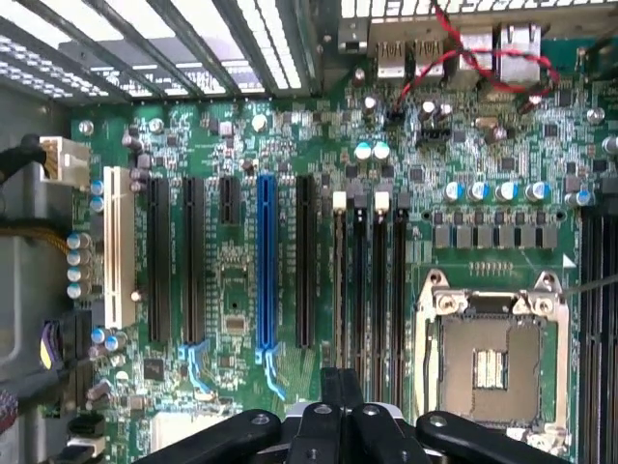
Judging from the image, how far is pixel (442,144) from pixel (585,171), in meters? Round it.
0.07
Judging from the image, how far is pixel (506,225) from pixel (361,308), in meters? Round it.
0.08
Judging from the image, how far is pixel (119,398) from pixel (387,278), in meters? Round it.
0.17
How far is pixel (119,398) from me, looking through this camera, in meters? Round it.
0.22
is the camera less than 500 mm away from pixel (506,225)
Yes
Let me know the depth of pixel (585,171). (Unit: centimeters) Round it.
19
